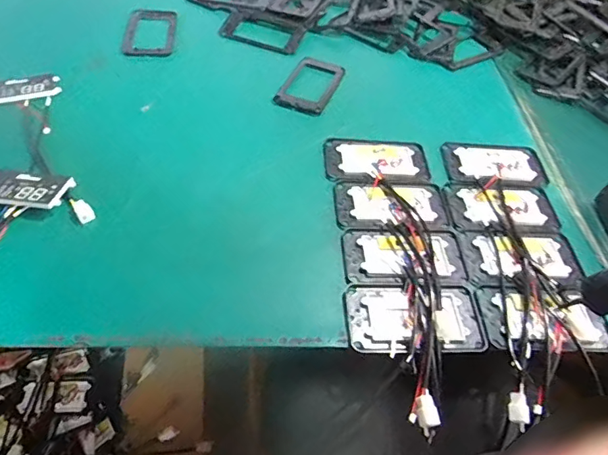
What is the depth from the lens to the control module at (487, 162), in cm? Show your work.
Edge pixels: (442, 161), (543, 168)
True size across the view ≈ 15.5 cm
Apparent size = sqrt((543 - 442)^2 + (168 - 161)^2) = 101 px
Focal length ≈ 480 px
Depth = focal length * true size / apparent size = 480 * 15.5 / 101 = 73.7 cm
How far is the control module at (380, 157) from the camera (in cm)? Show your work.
Edge pixels: (323, 159), (426, 162)
True size across the view ≈ 15.5 cm
Apparent size = sqrt((426 - 323)^2 + (162 - 159)^2) = 103 px
Depth = focal length * true size / apparent size = 480 * 15.5 / 103 = 72.2 cm
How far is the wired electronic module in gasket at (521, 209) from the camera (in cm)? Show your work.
Edge pixels: (447, 205), (555, 213)
True size across the view ≈ 15.4 cm
Apparent size = sqrt((555 - 447)^2 + (213 - 205)^2) = 108 px
Depth = focal length * true size / apparent size = 480 * 15.4 / 108 = 68.4 cm
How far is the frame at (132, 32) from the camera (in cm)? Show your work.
Edge pixels: (124, 33), (176, 33)
True size across the view ≈ 10.1 cm
Apparent size = 176 - 124 = 52 px
Depth = focal length * true size / apparent size = 480 * 10.1 / 52 = 93.2 cm
